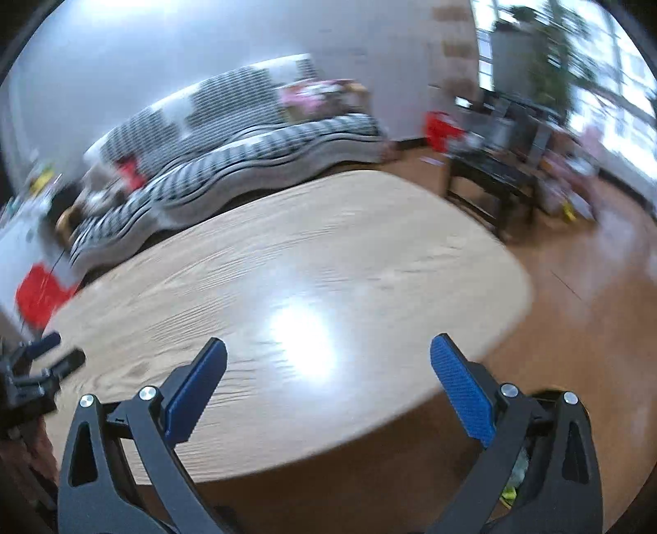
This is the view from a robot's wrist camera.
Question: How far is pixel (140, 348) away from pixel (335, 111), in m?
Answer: 1.240 m

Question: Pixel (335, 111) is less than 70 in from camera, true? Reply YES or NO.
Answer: YES

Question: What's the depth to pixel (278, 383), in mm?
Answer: 237 mm

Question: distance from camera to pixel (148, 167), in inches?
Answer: 43.9 in

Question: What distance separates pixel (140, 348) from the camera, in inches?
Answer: 11.6 in

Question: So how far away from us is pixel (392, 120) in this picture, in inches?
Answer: 69.0 in

